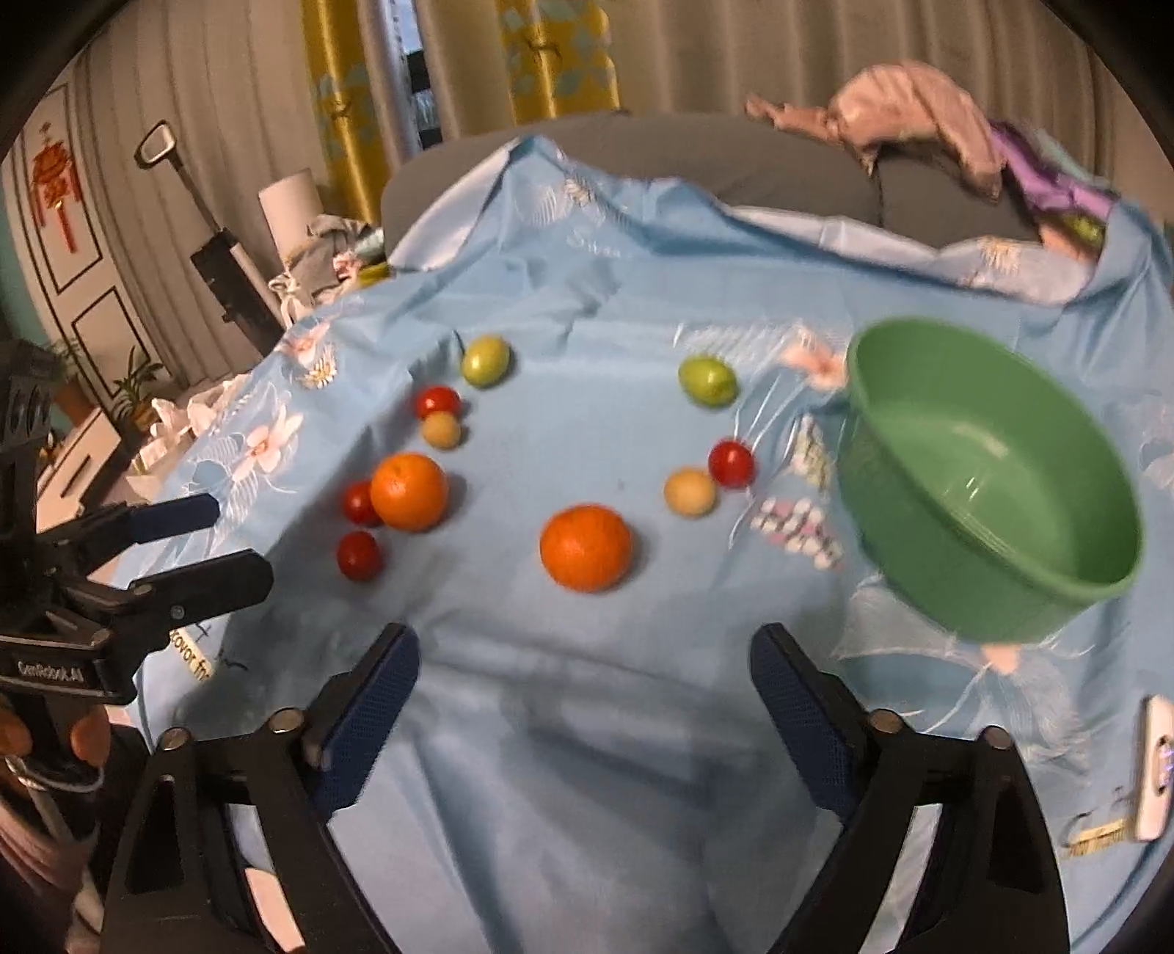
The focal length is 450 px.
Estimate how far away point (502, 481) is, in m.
0.275
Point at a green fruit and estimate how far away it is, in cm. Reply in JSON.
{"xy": [706, 380], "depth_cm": 28.2}
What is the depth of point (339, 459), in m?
0.265
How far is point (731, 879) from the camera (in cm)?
11.3
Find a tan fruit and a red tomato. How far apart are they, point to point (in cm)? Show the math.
Tan fruit: pixel (690, 492), depth ≈ 22.7 cm
Red tomato: pixel (732, 463), depth ≈ 23.3 cm
Offset across the image ≈ 3.0 cm
Depth offset = 23.3 − 22.7 = 0.6 cm
Straight-line distance = √(offset across the image² + depth offset²) = √(3.0² + 0.6²) = 3.1 cm
